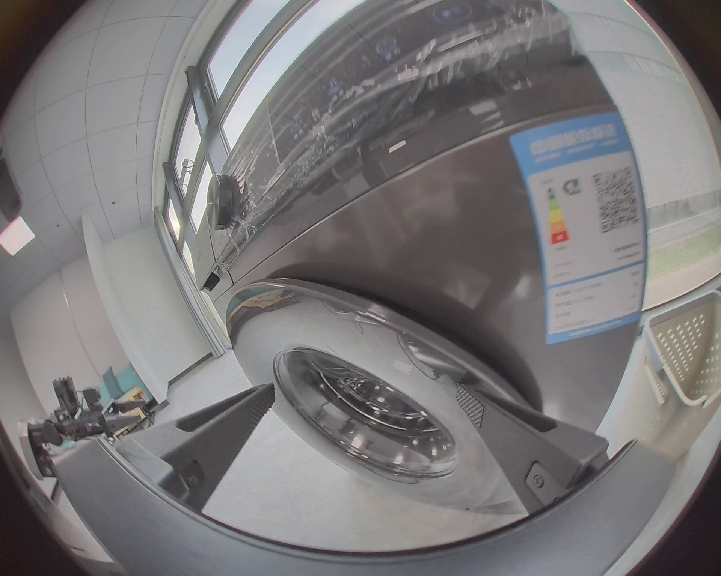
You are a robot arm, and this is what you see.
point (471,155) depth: 7 cm.
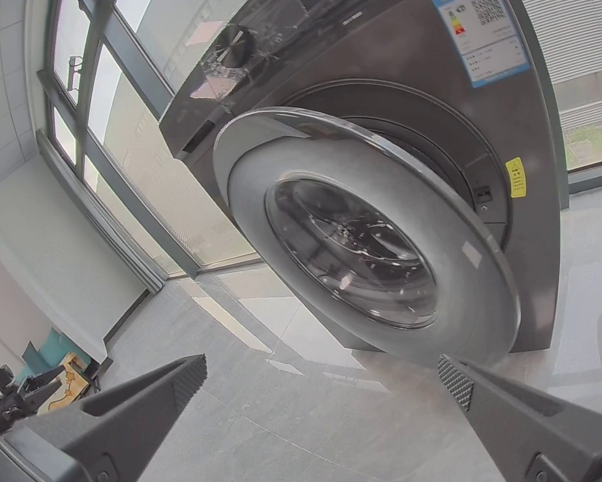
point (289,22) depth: 22 cm.
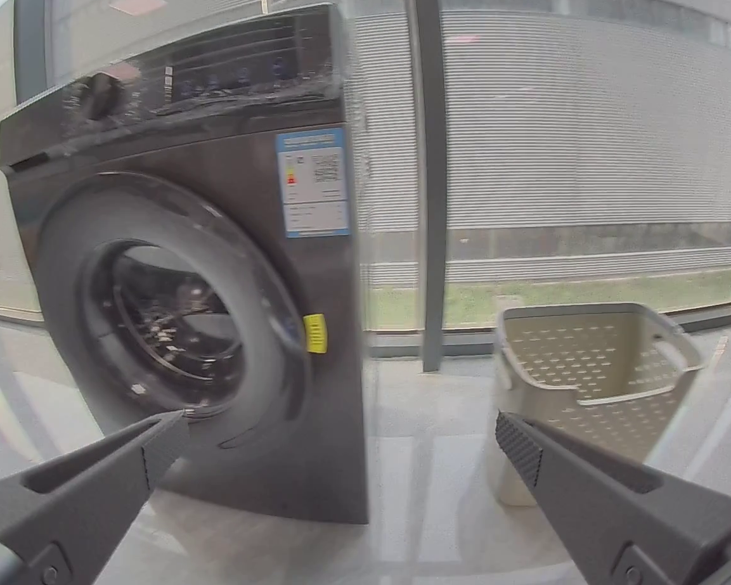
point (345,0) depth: 70 cm.
